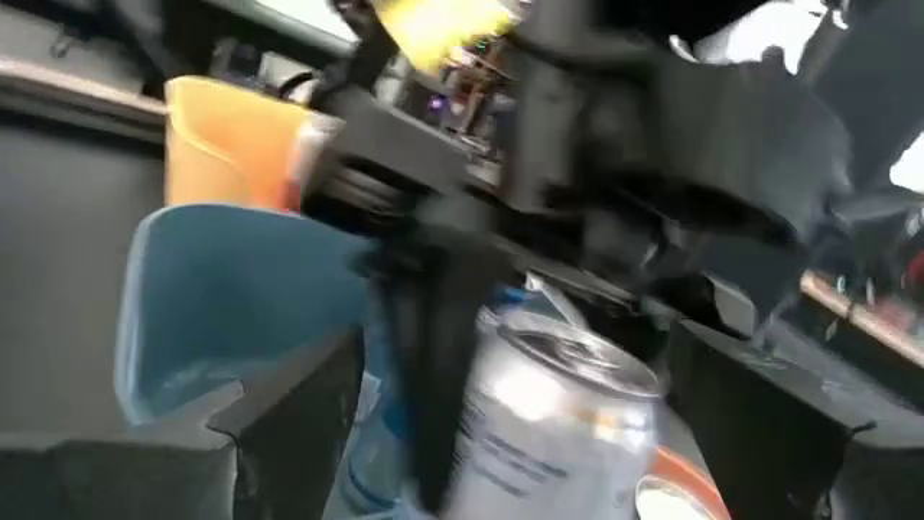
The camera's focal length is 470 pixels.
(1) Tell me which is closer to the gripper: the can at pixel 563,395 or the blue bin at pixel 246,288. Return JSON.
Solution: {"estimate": "can"}
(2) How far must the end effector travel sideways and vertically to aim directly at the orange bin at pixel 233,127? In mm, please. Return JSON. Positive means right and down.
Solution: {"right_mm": -240, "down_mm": -20}
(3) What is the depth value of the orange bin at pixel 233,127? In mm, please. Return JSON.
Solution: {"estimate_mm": 454}
